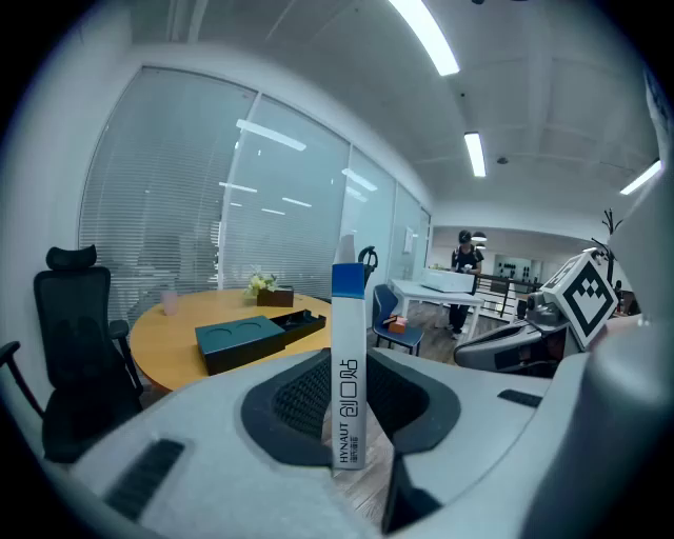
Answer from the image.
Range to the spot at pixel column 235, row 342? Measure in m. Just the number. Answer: 0.351
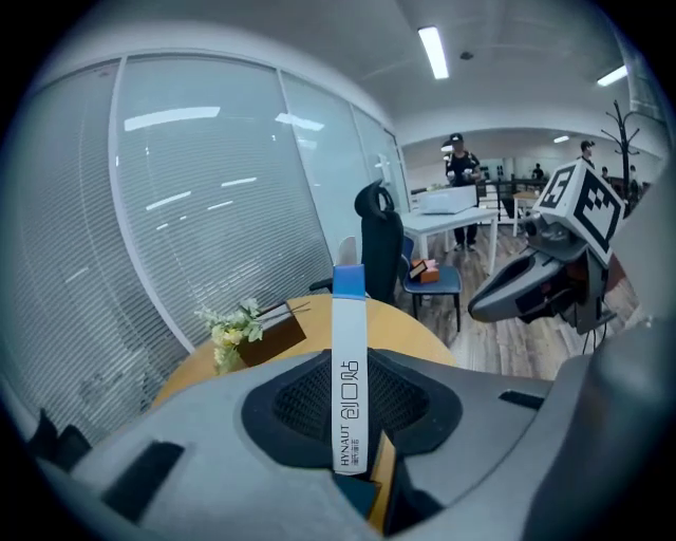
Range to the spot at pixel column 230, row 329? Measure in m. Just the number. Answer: 0.364
